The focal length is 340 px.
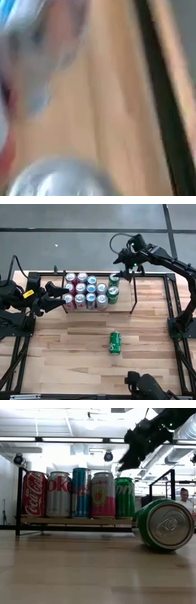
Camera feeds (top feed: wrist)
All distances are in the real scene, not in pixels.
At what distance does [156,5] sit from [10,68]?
9.88 inches

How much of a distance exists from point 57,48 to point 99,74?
94 millimetres

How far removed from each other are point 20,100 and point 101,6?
204 mm

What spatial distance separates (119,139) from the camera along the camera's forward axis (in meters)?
0.36

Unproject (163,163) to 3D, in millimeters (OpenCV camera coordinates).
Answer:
(62, 63, 351)

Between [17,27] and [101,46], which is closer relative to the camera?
[17,27]

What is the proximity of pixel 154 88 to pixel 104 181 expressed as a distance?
230mm

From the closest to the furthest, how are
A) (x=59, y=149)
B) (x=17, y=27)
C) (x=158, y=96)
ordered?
(x=17, y=27) → (x=59, y=149) → (x=158, y=96)

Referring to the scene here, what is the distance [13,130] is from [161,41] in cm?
20.2

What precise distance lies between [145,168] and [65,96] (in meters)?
0.11

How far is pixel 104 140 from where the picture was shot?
355mm

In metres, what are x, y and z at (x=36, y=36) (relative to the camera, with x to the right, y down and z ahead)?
(-0.042, -0.041, 0.226)

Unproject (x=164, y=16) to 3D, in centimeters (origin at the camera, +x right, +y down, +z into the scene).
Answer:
(8.0, -10.0, 42.9)

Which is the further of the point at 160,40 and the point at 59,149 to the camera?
the point at 160,40

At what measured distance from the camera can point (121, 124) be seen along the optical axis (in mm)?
365

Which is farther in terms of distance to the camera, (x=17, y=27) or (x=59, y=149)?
(x=59, y=149)

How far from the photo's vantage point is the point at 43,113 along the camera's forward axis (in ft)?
1.09

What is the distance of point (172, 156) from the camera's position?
13.73 inches

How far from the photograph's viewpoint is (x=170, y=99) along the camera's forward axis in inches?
14.72

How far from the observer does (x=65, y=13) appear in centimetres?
26.9

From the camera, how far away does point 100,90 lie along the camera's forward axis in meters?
0.38

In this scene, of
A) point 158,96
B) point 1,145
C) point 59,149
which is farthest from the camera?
point 158,96

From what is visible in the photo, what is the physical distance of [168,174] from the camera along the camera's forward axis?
0.35 meters
